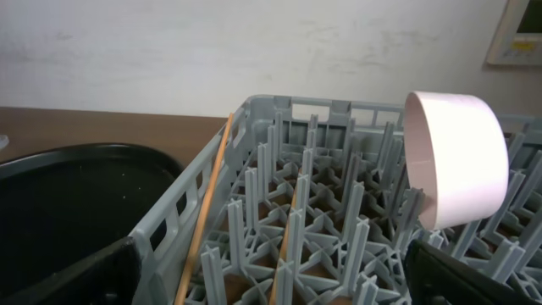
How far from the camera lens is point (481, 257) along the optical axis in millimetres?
292

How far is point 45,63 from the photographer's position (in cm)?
62.4

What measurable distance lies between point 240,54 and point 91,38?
0.325 m

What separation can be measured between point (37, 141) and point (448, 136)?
674mm

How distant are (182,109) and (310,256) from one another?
1.592 feet

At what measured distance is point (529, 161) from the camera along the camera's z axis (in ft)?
1.328

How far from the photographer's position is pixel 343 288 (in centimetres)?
24.8

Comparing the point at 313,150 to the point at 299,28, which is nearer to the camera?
the point at 313,150

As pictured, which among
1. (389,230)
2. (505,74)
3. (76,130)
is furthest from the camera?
(76,130)

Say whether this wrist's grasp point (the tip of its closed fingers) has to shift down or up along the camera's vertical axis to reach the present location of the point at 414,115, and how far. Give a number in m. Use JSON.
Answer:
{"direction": "up", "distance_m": 0.066}

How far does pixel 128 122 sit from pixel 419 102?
23.44 inches

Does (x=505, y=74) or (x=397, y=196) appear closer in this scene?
(x=397, y=196)

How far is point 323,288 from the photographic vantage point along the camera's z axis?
0.253 meters

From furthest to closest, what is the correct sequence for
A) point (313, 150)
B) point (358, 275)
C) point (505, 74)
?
point (505, 74), point (313, 150), point (358, 275)

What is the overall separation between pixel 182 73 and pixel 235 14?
6.76 inches

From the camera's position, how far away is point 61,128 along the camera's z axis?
0.588 m

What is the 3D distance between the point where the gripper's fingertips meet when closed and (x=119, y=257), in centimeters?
4.7

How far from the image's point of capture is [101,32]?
1.897 ft

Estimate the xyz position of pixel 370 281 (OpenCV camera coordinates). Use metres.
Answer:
(0.064, 0.082, 0.171)

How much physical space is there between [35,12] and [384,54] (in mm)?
723

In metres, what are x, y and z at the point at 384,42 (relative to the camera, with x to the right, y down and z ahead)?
(0.223, -0.210, 0.528)

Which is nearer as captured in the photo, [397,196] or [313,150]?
[397,196]

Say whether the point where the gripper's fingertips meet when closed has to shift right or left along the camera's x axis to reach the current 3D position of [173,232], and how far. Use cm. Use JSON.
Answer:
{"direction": "left", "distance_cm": 8.3}

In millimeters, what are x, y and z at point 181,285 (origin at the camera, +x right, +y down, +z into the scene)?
(-76, 118, 240)

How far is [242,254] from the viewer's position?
264mm

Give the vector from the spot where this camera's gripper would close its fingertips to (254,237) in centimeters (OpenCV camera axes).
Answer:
(-1.5, 6.0, 20.7)

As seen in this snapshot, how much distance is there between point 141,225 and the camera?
20.1 cm
